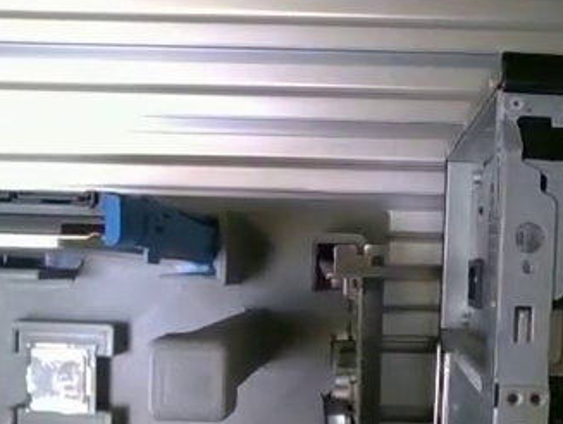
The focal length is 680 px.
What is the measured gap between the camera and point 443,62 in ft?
1.239

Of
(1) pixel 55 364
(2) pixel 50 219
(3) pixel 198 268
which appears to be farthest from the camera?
(1) pixel 55 364

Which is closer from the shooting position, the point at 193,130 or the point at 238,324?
the point at 238,324

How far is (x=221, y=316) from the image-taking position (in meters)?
0.376

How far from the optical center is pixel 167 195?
1.288 feet

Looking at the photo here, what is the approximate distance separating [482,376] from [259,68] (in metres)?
0.233

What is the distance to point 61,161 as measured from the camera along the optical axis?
0.404 m

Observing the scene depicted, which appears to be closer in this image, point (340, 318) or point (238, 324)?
point (238, 324)

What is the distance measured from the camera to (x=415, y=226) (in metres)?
0.373

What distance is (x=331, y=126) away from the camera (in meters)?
0.384

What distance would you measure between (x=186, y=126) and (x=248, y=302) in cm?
10.4

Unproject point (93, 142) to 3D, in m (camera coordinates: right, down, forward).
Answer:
(-0.103, -0.038, 0.402)

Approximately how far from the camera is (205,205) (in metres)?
0.387

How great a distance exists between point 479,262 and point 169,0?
226mm

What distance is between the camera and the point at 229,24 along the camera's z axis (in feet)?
1.301

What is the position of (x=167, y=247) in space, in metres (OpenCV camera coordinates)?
(-0.043, 0.014, 0.270)

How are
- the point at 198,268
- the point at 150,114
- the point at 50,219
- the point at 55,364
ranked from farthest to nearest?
1. the point at 150,114
2. the point at 55,364
3. the point at 198,268
4. the point at 50,219

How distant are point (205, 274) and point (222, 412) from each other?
0.117 meters

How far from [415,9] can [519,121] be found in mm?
195

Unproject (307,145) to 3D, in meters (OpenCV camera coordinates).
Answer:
(0.015, -0.036, 0.385)

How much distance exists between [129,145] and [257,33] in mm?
94

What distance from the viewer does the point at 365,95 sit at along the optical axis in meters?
0.383

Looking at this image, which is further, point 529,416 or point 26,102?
point 26,102
